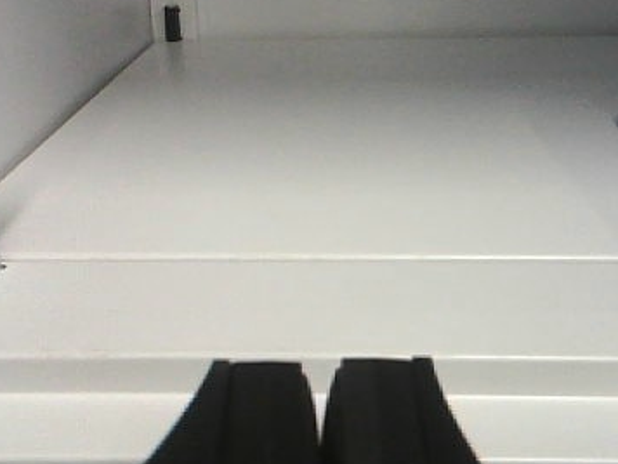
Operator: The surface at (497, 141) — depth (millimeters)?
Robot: Roughly 352 mm from the viewpoint.
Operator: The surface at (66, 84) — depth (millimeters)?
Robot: Roughly 387 mm from the viewpoint.
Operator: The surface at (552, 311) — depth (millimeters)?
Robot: Roughly 218 mm from the viewpoint.
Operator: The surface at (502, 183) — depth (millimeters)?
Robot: Roughly 306 mm from the viewpoint.
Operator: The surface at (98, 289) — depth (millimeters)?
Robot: Roughly 233 mm from the viewpoint.
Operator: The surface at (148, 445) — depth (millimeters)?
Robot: Roughly 182 mm from the viewpoint.
